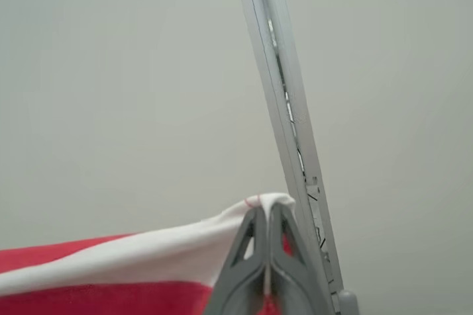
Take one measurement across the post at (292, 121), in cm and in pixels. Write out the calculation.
Actual span: about 6.7 cm
Opposite edges: (272, 126), (309, 118)
Span in pixels = sqrt((309 - 272)^2 + (126 - 118)^2) = 38 px
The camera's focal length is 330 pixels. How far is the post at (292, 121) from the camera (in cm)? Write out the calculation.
Distance = focal length * actual span / span in pixels = 330 * 6.7 / 38 = 58.2 cm
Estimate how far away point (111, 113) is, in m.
0.657
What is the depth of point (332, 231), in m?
0.620
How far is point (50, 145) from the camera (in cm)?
71.0
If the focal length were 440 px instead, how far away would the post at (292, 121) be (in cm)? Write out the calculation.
Distance = focal length * actual span / span in pixels = 440 * 6.7 / 38 = 77.6 cm
